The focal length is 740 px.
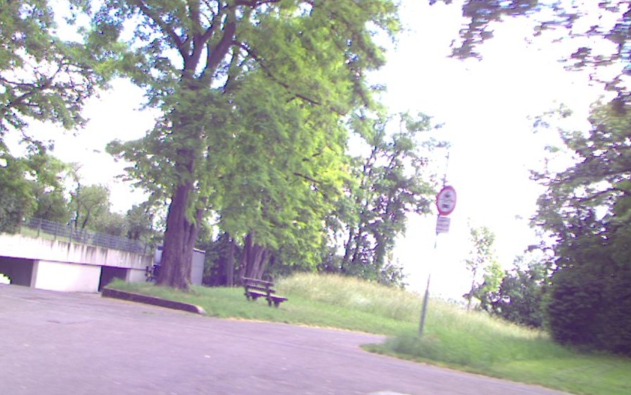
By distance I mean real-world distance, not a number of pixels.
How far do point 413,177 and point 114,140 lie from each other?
31706mm

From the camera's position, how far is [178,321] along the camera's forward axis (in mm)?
13861

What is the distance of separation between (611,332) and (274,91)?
11.0 metres

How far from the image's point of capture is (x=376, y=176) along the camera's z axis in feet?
194

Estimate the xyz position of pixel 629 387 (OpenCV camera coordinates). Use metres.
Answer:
(5.29, 3.10, 12.46)

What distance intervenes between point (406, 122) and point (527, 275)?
52.7 ft

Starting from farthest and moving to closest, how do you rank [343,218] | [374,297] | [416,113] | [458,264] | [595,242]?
[416,113] > [343,218] > [458,264] > [374,297] > [595,242]

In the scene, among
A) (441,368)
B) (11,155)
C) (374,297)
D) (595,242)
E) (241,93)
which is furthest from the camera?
(11,155)

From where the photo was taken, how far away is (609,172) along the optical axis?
20.9 meters

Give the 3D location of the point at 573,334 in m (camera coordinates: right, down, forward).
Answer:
(7.19, 3.69, 20.67)

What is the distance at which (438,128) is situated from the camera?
60313 mm

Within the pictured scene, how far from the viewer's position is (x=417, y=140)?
59.3m

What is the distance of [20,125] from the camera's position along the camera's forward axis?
41.1 metres

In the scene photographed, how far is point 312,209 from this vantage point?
44.7m

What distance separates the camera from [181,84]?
67.2 ft

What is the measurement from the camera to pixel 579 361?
671 inches

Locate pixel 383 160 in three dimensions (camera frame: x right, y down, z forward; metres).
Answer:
(5.45, -2.85, 60.35)

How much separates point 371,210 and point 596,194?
35.7 metres

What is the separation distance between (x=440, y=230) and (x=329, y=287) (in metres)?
18.2

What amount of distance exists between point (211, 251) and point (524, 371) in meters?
55.6

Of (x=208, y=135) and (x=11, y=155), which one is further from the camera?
(x=11, y=155)

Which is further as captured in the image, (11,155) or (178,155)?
(11,155)
